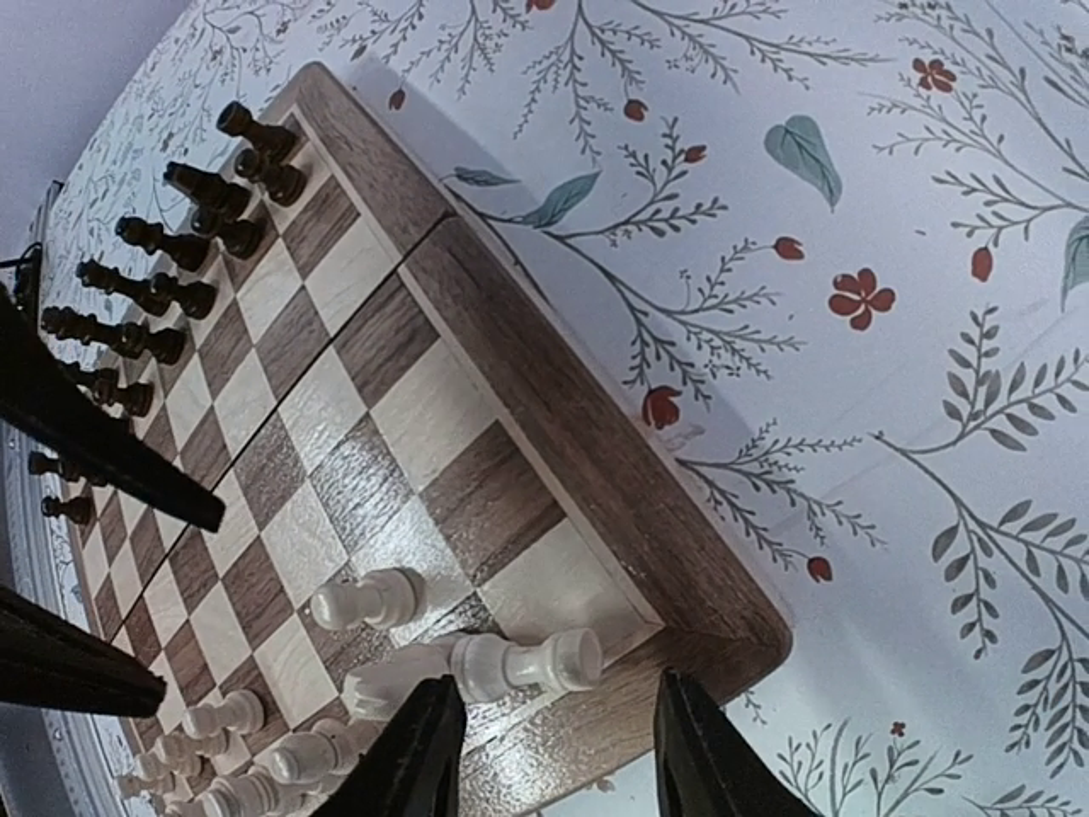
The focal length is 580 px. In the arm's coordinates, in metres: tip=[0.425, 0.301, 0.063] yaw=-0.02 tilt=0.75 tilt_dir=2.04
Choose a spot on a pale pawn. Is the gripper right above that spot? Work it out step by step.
Pale pawn: at (240, 714)
Going straight down, the gripper lands at: (597, 671)
Error right in the image ≈ -0.123 m
Error up in the image ≈ -0.034 m
Image right, in the arm's axes = (cos(yaw), sin(yaw)) = (cos(-0.02), sin(-0.02)) = (1.000, -0.020)
Image up, in the arm's axes = (-sin(yaw), cos(yaw)) = (0.020, 1.000)
Move = error right · image right + error up · image up = -0.123 · (1.000, -0.020) + (-0.034) · (0.020, 1.000) = (-0.124, -0.032) m
Goal = tip + move = (0.425, 0.301) + (-0.124, -0.032) = (0.301, 0.269) m
Length of the move = √((-0.124)² + (-0.032)²) = 0.128 m
Lined up (within 0.02 m)? 0.128 ≥ 0.02, so no
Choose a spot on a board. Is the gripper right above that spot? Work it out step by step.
Board: at (383, 404)
Going straight down, the gripper lands at: (597, 671)
Error right in the image ≈ -0.062 m
Error up in the image ≈ 0.066 m
Image right, in the arm's axes = (cos(yaw), sin(yaw)) = (cos(-0.02), sin(-0.02)) = (1.000, -0.020)
Image up, in the arm's axes = (-sin(yaw), cos(yaw)) = (0.020, 1.000)
Move = error right · image right + error up · image up = -0.062 · (1.000, -0.020) + 0.066 · (0.020, 1.000) = (-0.061, 0.067) m
Goal = tip + move = (0.425, 0.301) + (-0.061, 0.067) = (0.364, 0.368) m
Length of the move = √((-0.061)² + 0.067²) = 0.091 m
Lined up (within 0.02 m)? 0.091 ≥ 0.02, so no
